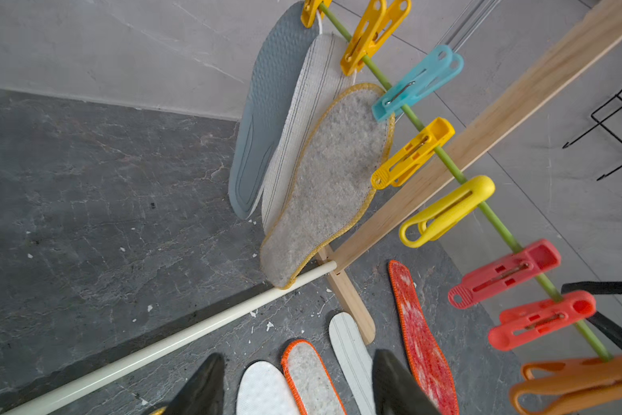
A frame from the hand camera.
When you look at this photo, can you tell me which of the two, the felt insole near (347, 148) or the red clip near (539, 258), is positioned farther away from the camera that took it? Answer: felt insole
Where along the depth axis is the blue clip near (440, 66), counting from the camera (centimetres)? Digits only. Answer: 15.1
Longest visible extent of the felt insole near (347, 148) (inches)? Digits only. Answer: 8.0
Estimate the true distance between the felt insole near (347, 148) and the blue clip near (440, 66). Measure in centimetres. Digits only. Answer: 7.7
